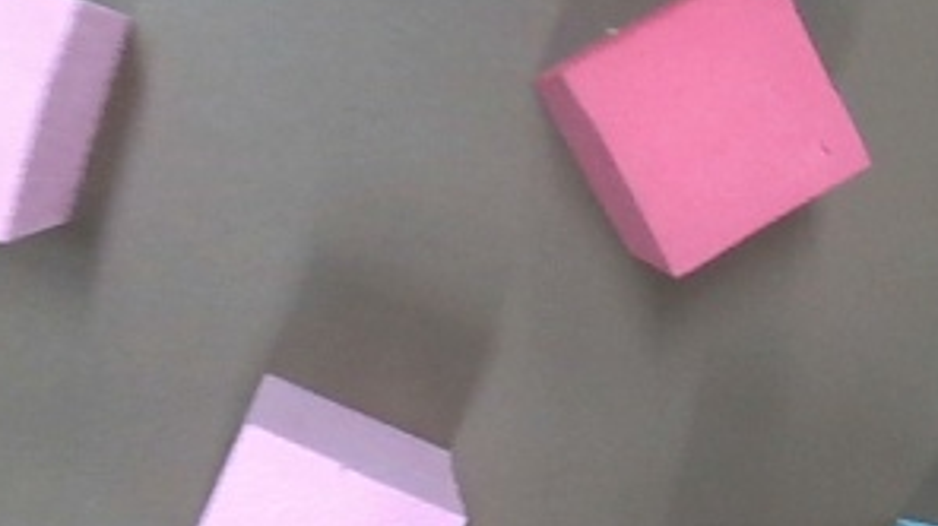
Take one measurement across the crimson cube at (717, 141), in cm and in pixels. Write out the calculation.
Real size ≈ 5.9 cm
Edges: (650, 16), (764, 228)
Size in pixels = √((764 − 650)² + (228 − 16)²) = 241 px
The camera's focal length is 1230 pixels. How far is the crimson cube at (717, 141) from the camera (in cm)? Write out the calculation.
Depth = focal length × real size / size in pixels = 1230 × 5.9 / 241 = 30.1 cm
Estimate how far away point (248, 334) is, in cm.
35.6
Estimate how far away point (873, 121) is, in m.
0.371
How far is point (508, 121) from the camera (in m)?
0.355
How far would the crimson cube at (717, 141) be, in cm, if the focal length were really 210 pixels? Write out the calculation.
Depth = focal length × real size / size in pixels = 210 × 5.9 / 241 = 5.1 cm
